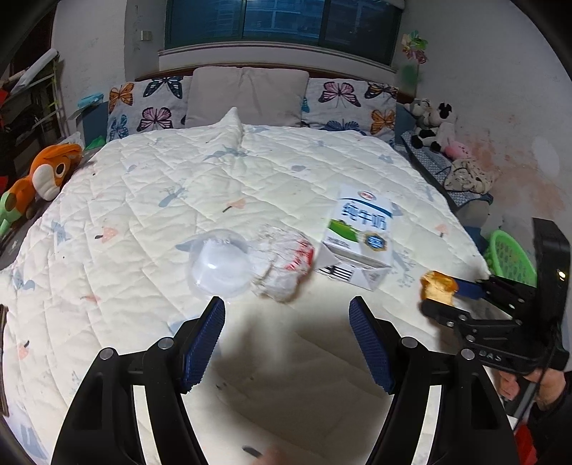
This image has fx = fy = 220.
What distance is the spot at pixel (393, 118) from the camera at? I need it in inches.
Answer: 39.4 inches.
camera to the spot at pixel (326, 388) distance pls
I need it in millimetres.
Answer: 137 millimetres.
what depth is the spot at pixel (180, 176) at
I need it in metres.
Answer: 0.295 metres.
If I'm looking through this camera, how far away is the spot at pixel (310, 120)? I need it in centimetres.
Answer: 97.1 centimetres.
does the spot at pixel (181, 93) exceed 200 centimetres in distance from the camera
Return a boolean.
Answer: False
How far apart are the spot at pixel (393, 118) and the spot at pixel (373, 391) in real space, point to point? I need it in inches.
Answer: 51.9 inches.
